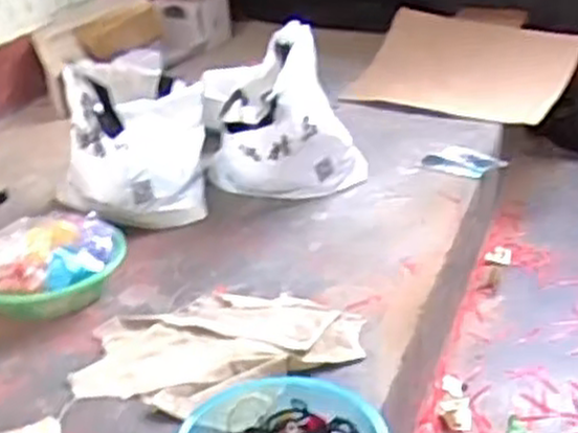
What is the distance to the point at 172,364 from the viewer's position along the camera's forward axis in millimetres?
1090

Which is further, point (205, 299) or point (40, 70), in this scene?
point (40, 70)

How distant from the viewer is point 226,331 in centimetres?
115.9

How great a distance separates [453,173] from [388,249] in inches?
13.01

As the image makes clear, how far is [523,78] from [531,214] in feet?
1.702

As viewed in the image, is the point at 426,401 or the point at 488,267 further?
the point at 488,267

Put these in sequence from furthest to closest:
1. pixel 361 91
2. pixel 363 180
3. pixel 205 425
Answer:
pixel 361 91
pixel 363 180
pixel 205 425

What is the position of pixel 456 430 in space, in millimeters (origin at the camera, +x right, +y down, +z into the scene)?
(250, 321, 1221)

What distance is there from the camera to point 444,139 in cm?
178.4

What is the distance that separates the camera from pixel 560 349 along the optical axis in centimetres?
139.7

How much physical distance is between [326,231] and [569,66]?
3.482 ft

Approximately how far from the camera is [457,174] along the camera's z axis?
1596 millimetres

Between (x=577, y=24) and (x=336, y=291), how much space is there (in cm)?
156.8

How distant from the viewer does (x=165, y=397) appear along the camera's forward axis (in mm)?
1028

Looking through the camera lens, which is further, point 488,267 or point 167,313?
point 488,267

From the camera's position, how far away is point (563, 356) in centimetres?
138.4

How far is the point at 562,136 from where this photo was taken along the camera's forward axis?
201.2 cm

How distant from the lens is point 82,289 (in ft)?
3.944

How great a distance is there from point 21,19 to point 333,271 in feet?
4.310

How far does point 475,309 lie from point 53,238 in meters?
0.758

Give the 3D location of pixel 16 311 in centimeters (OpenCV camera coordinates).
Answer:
(-40.7, 14.2, 121.3)

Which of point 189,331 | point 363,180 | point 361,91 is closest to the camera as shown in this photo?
point 189,331

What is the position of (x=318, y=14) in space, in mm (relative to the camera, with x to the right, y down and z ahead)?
(94, -639, 2567)
